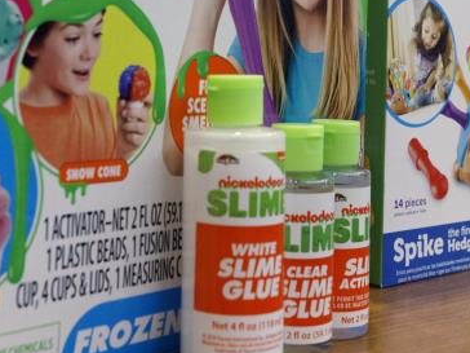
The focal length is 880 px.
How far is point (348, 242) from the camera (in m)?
0.563
